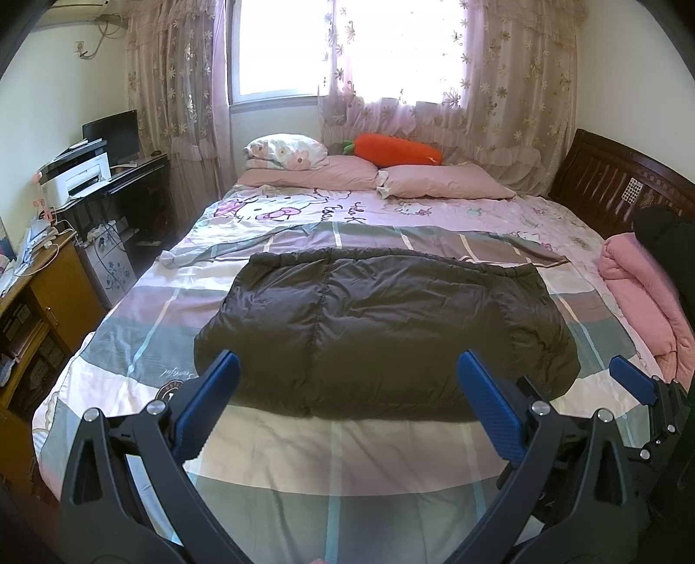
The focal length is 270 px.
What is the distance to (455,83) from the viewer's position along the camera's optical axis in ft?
3.699

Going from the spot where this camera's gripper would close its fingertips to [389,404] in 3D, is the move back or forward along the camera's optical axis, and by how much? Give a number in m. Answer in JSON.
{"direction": "forward", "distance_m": 0.172}

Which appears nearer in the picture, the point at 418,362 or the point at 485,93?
the point at 418,362

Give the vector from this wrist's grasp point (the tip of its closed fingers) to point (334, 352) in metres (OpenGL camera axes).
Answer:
(-0.016, -0.059, -0.183)

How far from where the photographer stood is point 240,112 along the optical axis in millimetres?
1331

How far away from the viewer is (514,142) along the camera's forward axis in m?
1.260

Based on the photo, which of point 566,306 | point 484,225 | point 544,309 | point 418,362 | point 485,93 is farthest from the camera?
point 485,93

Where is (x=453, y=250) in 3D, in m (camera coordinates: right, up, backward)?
(0.318, 0.075, -0.757)

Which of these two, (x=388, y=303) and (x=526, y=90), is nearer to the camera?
(x=388, y=303)

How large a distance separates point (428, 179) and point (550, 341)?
982 mm

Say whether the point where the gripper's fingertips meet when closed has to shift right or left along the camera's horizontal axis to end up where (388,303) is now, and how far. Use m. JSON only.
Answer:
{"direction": "right", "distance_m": 0.054}

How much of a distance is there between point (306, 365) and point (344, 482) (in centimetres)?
17.8

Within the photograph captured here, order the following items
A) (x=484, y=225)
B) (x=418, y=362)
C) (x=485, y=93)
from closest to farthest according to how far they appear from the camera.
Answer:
(x=418, y=362)
(x=484, y=225)
(x=485, y=93)

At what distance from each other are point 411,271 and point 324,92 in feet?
4.376

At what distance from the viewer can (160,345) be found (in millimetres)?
434

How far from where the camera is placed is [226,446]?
30.3 centimetres

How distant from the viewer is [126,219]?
1.402 m

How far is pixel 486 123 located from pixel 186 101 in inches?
69.72

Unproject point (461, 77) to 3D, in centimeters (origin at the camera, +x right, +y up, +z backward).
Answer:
(64.7, 112.3, -110.1)

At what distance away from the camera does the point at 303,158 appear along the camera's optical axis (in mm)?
1154

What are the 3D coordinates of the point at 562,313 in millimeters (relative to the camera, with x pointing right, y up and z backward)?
(561, -101, -522)

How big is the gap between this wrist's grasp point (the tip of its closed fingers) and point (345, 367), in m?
0.192

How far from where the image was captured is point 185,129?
1191 mm

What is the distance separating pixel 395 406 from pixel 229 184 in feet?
5.572

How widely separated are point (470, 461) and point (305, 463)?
0.242m

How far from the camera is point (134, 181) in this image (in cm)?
122.3

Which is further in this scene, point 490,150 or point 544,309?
point 490,150
